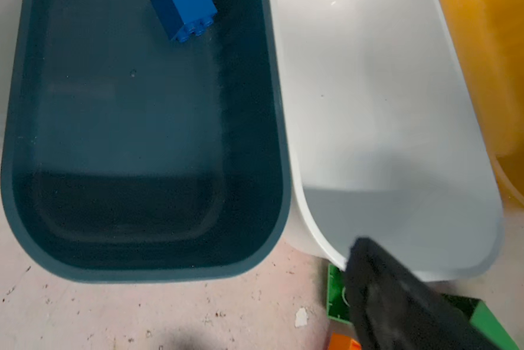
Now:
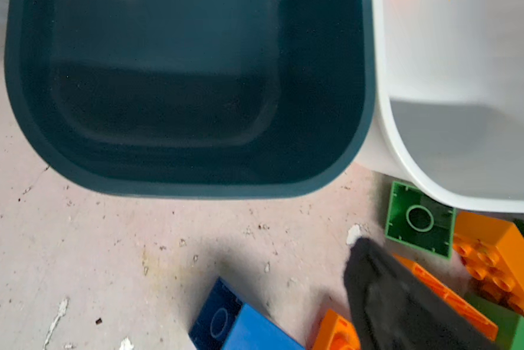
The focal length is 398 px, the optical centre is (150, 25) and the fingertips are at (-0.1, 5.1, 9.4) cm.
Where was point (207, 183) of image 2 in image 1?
[160, 268]
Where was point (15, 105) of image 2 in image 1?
[7, 210]
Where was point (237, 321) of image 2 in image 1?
out of view
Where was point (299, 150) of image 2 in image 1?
[240, 236]
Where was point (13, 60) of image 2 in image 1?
[8, 169]
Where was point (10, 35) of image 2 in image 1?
[6, 148]
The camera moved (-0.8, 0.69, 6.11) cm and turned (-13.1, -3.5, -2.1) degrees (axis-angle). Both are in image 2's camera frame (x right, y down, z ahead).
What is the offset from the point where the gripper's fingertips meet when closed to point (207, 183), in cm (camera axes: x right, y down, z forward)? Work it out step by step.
In image 1: (160, 268)
Lens distortion: small
With the camera's turn undone = (160, 268) rotated by (13.1, 3.5, 2.1) degrees = (176, 158)
Disparity in x = 176 - 207 = -31 px
Pixels from centre = 176 - 150 = 26 px
Depth = (focal length · move right - pixels from centre · move ahead) / disparity = (398 · (-0.8) - 26 · 6.11) / (-31) = (-318.4 - 158.86) / (-31) = -477.26 / (-31) = 15.4 cm
Right of the camera ≈ 2.2 cm
Down from the camera ≈ 5.7 cm
From the fingertips = (right, down, depth) - fingertips = (2.2, 5.7, 15.4) - (-0.1, 5.1, 9.4) = (2.3, 0.6, 6.0) cm
Would closing now pinch that exact spot? no
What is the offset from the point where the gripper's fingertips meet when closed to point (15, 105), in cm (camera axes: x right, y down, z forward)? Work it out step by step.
In image 1: (7, 210)
Lens distortion: small
With the camera's turn undone = (7, 210) rotated by (13.1, 3.5, 2.1) degrees = (39, 102)
Disparity in x = 39 - 15 = 24 px
Pixels from centre = 39 - 150 = -111 px
Depth = (focal length · move right - pixels from centre · move ahead) / disparity = (398 · (-0.8) - (-111) · 6.11) / 24 = (-318.4 - (-678.21)) / 24 = 359.81 / 24 = 15.0 cm
Right of the camera ≈ -5.1 cm
Down from the camera ≈ 2.8 cm
From the fingertips = (right, down, depth) - fingertips = (-5.1, 2.8, 15.0) - (-0.1, 5.1, 9.4) = (-5.0, -2.3, 5.6) cm
Would closing now pinch that exact spot? no
